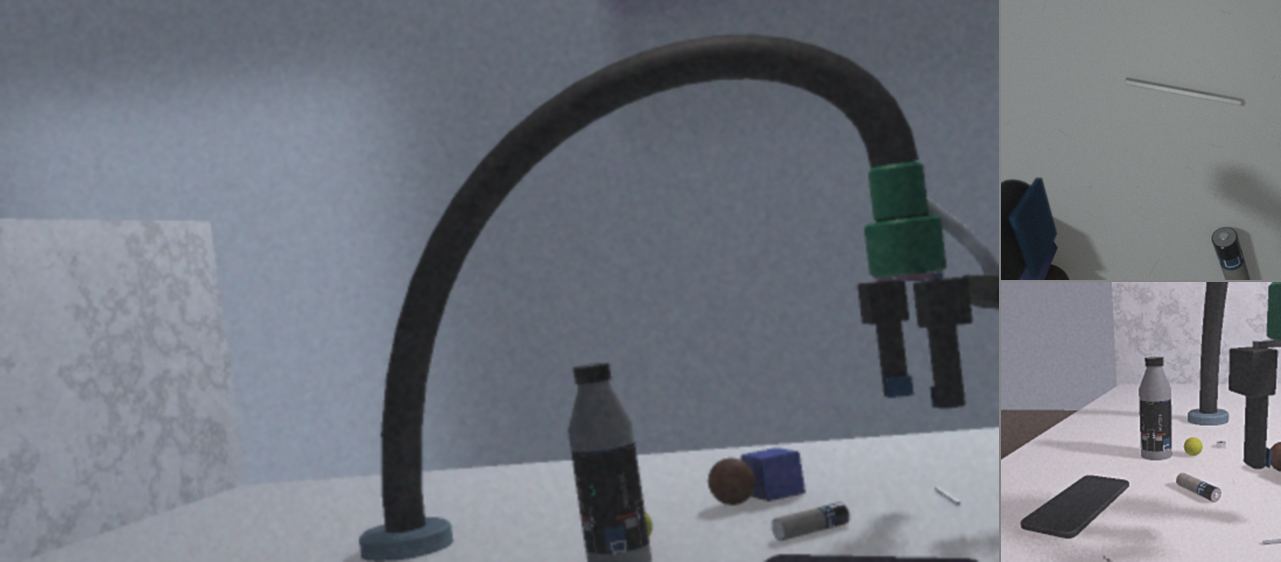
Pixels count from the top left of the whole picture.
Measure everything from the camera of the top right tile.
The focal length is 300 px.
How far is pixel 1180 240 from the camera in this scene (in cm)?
22.4

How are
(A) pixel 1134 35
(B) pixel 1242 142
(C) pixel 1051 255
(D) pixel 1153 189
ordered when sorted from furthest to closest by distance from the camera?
(C) pixel 1051 255 → (D) pixel 1153 189 → (B) pixel 1242 142 → (A) pixel 1134 35

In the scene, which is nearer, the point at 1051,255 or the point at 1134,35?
the point at 1134,35

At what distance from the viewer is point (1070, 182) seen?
0.676 feet

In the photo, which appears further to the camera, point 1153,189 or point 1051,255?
point 1051,255

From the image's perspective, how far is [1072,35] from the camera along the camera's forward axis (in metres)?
0.157

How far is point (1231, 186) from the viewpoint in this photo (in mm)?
194

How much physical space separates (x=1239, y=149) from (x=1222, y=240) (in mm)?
68

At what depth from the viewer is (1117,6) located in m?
0.147

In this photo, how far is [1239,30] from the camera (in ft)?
0.477

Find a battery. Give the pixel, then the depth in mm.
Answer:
[1229,254], 200 mm

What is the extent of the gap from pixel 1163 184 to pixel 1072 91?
8.3cm

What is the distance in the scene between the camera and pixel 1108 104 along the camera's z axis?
0.571 feet

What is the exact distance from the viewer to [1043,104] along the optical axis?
0.586 feet

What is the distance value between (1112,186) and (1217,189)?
7.1 cm

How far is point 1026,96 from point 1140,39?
0.074 m

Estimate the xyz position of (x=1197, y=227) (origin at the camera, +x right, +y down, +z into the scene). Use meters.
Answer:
(0.042, 0.064, 0.215)

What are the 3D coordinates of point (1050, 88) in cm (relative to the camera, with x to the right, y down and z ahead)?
(-5.1, -2.9, 17.3)
